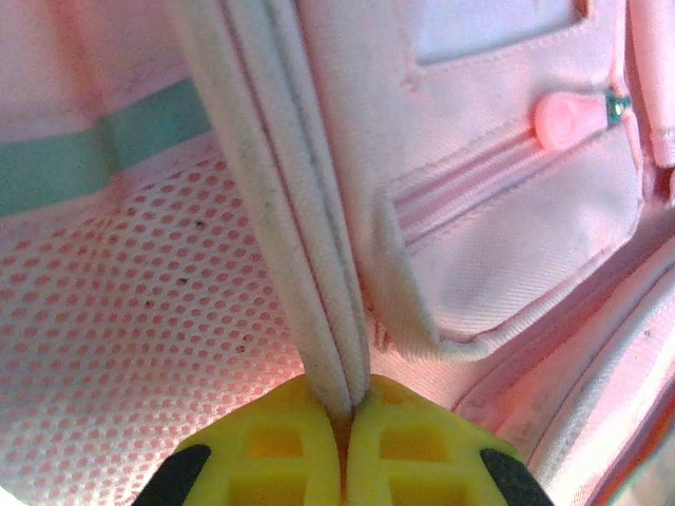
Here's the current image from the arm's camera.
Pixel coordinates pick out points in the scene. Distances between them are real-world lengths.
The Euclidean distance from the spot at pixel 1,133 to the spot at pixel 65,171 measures 1.0 cm.
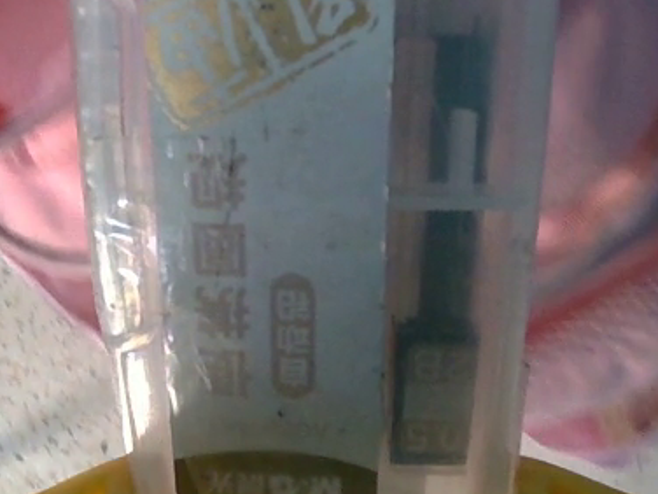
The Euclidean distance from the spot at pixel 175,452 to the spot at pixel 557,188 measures 18.2 cm.
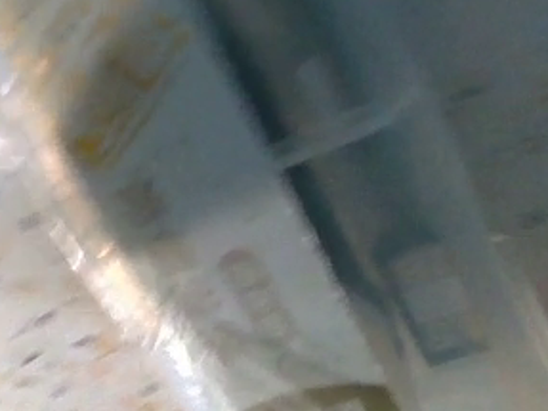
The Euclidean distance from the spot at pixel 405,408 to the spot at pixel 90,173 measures 4.8 cm.
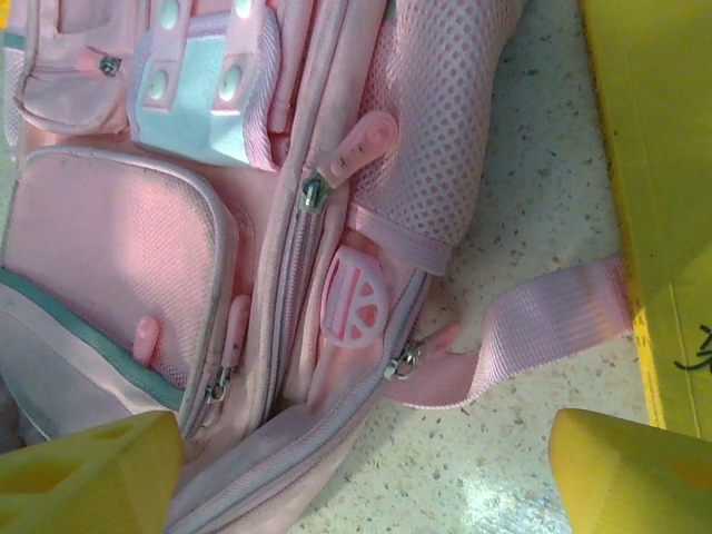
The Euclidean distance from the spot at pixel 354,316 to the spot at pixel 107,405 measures 14.2 cm.
